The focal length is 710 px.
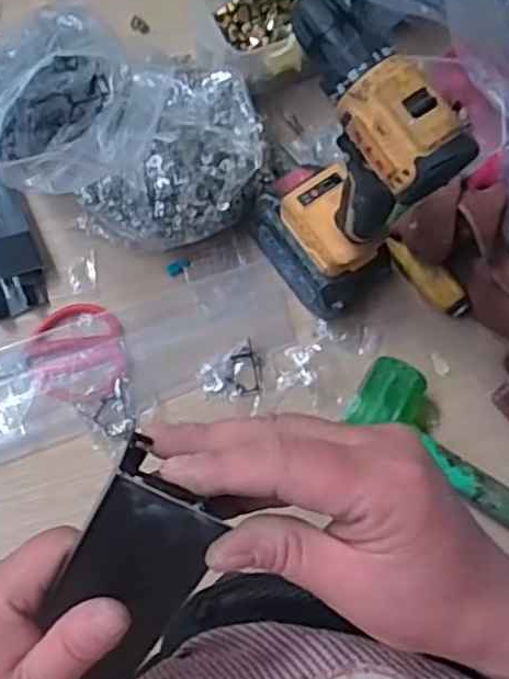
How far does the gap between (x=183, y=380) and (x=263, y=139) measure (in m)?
0.229

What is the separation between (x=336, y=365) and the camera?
2.211 feet

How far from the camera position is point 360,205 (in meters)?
0.532

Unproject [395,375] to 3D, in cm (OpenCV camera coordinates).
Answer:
(11.9, 3.1, 62.7)

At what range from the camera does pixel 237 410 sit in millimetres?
648

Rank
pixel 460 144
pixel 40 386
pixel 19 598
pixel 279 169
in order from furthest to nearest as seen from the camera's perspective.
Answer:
pixel 279 169
pixel 40 386
pixel 460 144
pixel 19 598

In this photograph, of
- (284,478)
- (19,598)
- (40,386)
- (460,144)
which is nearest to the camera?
(284,478)

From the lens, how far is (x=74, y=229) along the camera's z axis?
0.669 m

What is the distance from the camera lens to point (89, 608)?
0.877 ft

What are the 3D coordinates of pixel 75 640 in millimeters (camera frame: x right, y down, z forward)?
(-70, 118, 271)

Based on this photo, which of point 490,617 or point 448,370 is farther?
point 448,370

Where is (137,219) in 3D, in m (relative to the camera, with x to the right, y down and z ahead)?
(-0.104, -0.106, 0.623)

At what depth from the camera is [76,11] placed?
551 mm

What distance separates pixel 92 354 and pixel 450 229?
33.4cm

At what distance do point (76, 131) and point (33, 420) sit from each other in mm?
257

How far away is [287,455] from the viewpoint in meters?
0.242

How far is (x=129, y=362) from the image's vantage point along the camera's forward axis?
2.096 ft

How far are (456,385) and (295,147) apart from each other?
0.276 meters

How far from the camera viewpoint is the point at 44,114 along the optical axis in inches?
24.25

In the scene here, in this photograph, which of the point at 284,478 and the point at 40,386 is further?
the point at 40,386

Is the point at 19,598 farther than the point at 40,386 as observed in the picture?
No

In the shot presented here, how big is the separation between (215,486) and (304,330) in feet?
1.454

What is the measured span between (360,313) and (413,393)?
0.332ft
